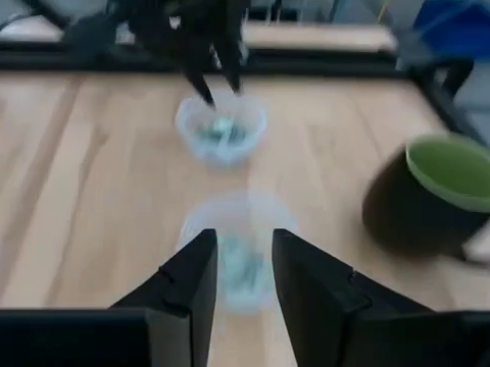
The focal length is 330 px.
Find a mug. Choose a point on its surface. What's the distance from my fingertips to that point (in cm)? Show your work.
Where the fingertips would meet: at (243, 242), depth ≈ 10.9 cm
Mug: at (424, 178), depth ≈ 26.8 cm
Ahead = object depth − fingertip depth = 26.8 − 10.9 = 15.9 cm
Right of the fingertips ≈ 16.3 cm
Down from the fingertips ≈ -2.4 cm
Total distance = √(ahead² + right² + down²) = √(15.9² + 16.3² + (-2.4)²) = 22.9 cm
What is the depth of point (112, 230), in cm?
34.2
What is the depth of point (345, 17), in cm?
240.9
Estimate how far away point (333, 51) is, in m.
0.556
